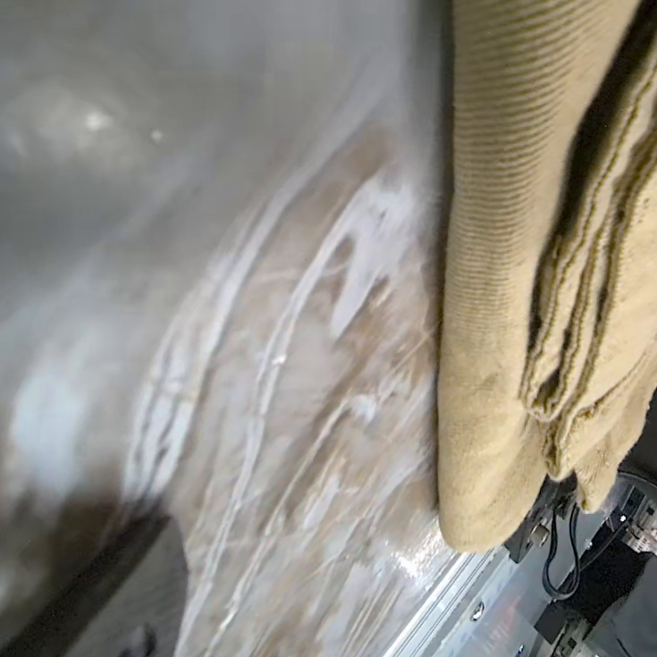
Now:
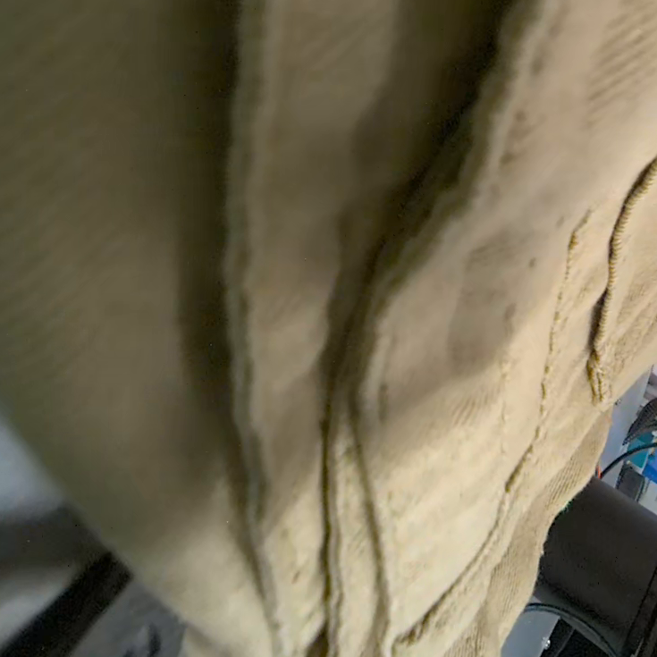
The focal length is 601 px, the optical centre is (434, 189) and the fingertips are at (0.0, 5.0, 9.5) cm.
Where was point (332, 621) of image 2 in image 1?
[565, 367]
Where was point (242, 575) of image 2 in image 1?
[525, 305]
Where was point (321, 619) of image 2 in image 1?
[558, 363]
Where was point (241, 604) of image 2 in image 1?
[517, 328]
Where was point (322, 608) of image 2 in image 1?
[560, 355]
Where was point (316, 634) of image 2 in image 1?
[551, 374]
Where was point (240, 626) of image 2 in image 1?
[509, 347]
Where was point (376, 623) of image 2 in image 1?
[578, 386]
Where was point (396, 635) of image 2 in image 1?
[581, 407]
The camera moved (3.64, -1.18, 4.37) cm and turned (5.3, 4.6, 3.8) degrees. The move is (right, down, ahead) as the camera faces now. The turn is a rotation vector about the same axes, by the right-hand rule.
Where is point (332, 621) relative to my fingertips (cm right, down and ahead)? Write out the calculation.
Same point in image 1: (565, 367)
Lens distortion: small
Corrected for the turn = (565, 367) rotated by (-5.3, -4.6, -3.8) degrees = (532, 418)
Parallax in y = 418 − 621 = -203 px
Pixels from centre = 418 − 189 = 229 px
Depth = (focal length × move down − pixels from centre × move ahead) / parallax = (601 × (-1.18) − 229 × 4.37) / (-203) = (-709.18 − 1000.73) / (-203) = -1709.91 / (-203) = 8.4 cm
Right of the camera ≈ -1.4 cm
Down from the camera ≈ 5.7 cm
From the fingertips = (right, down, depth) − fingertips = (-1.4, 5.7, 8.4) − (0.0, 5.0, 9.5) = (-1.4, 0.7, -1.1) cm
Between the fingers? yes
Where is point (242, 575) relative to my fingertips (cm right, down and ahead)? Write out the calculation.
Same point in image 1: (525, 305)
Lens distortion: small
Corrected for the turn = (525, 305) rotated by (-5.3, -4.6, -3.8) degrees = (487, 358)
Parallax in x = 487 − 242 = 245 px
Pixels from centre = 487 − 434 = 53 px
Depth = (focal length × move right − pixels from centre × move ahead) / parallax = (601 × 3.64 − 53 × 4.37) / 245 = (2187.64 − 231.61) / 245 = 1956.03 / 245 = 8.0 cm
Right of the camera ≈ -2.6 cm
Down from the camera ≈ 4.8 cm
From the fingertips = (right, down, depth) − fingertips = (-2.6, 4.8, 8.0) − (0.0, 5.0, 9.5) = (-2.6, -0.2, -1.5) cm
Between the fingers? maybe
